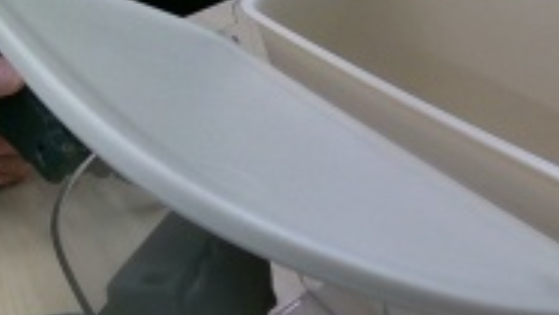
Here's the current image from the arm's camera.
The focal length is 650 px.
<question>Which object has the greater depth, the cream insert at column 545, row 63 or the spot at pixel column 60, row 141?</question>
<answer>spot at pixel column 60, row 141</answer>
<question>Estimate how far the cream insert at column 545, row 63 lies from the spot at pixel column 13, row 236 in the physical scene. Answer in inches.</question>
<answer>11.9</answer>
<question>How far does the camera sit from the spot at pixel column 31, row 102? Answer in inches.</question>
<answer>13.2</answer>
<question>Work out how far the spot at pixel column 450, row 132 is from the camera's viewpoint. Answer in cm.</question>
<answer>14.1</answer>
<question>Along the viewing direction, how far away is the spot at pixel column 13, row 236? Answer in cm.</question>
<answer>38.2</answer>
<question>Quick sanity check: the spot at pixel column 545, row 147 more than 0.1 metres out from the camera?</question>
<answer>Yes.</answer>
